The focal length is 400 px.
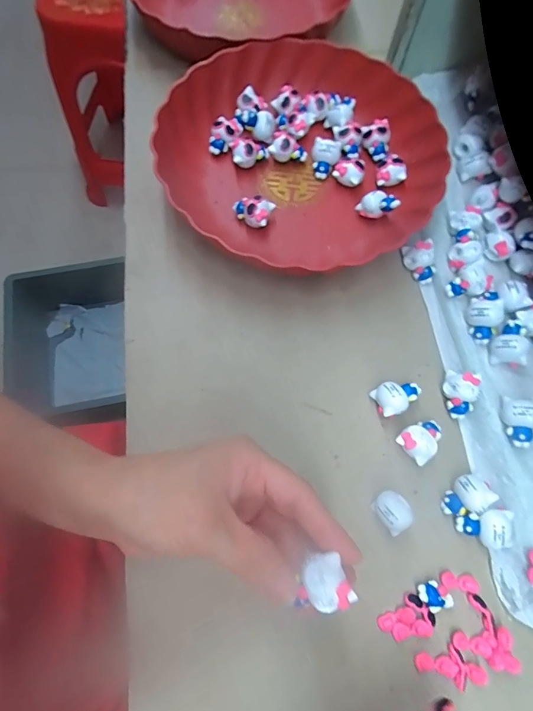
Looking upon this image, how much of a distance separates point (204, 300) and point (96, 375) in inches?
32.84

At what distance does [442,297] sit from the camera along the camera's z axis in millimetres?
340

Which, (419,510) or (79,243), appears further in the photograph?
(79,243)

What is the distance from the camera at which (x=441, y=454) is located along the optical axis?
0.300 meters

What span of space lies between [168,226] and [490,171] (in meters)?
0.289

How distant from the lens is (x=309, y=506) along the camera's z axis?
0.207 metres

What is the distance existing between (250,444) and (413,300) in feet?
0.698

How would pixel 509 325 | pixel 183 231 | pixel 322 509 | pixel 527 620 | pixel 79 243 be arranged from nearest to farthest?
pixel 322 509, pixel 527 620, pixel 509 325, pixel 183 231, pixel 79 243

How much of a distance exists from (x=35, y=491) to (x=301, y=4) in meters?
0.559

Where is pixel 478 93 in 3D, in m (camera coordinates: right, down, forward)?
(0.205, -0.254, 0.391)

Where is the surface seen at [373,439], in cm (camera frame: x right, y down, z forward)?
(8.1, 6.4, 30.5)

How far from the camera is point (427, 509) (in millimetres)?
289

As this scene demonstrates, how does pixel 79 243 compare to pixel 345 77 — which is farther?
pixel 79 243

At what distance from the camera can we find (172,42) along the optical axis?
39.2cm

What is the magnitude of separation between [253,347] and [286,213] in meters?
0.134

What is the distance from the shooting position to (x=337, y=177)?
37.4 centimetres

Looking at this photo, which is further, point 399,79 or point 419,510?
point 399,79

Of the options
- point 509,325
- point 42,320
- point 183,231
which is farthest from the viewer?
point 42,320

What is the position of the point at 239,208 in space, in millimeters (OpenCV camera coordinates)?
(-24, -130, 357)

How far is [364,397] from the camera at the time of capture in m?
0.315

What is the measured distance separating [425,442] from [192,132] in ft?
1.095

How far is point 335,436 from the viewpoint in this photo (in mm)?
304

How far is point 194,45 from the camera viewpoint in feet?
1.270
